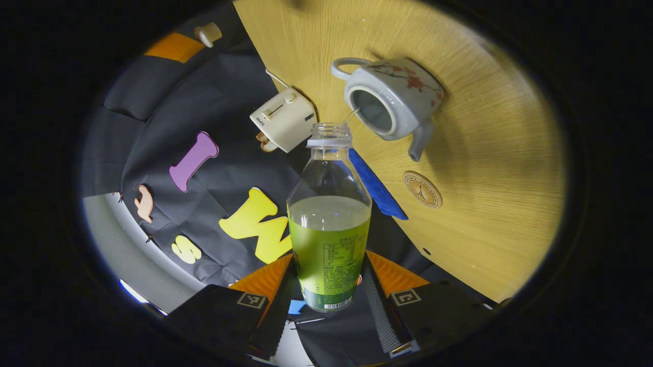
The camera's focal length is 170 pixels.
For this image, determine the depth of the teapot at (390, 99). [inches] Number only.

3.9

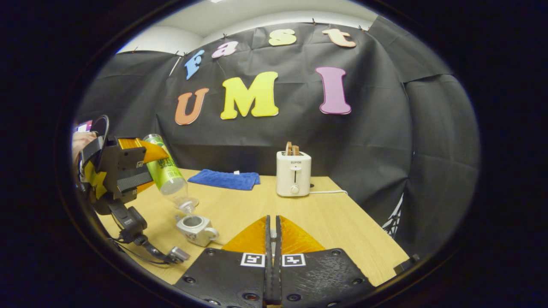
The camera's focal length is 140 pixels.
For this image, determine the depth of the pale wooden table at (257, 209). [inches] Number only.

16.4

